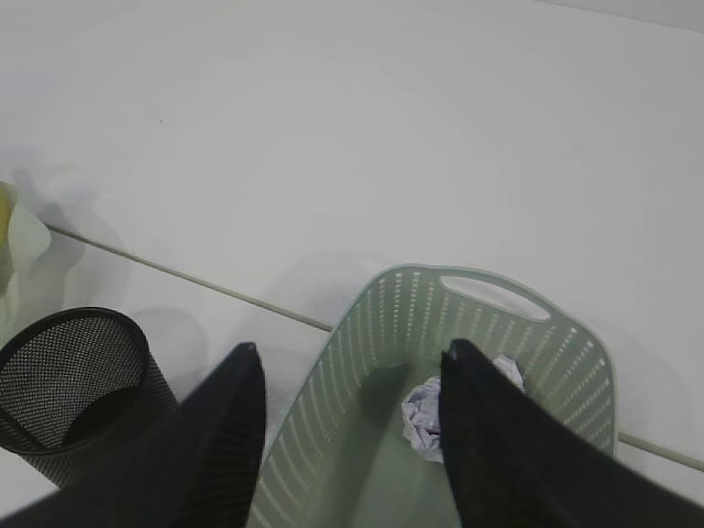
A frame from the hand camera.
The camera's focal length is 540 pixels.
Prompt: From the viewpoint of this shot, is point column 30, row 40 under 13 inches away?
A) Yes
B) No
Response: B)

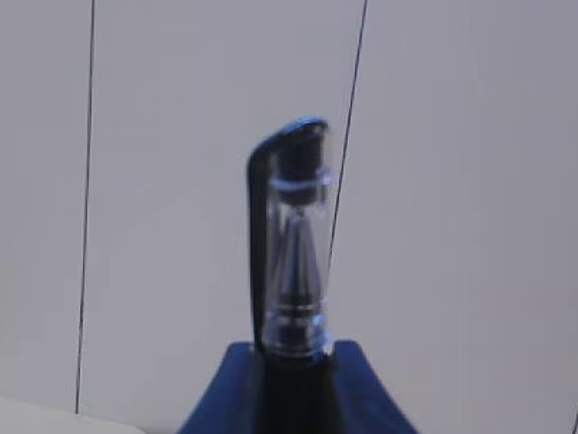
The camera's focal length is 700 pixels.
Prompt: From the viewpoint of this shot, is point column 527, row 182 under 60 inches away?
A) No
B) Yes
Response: B)

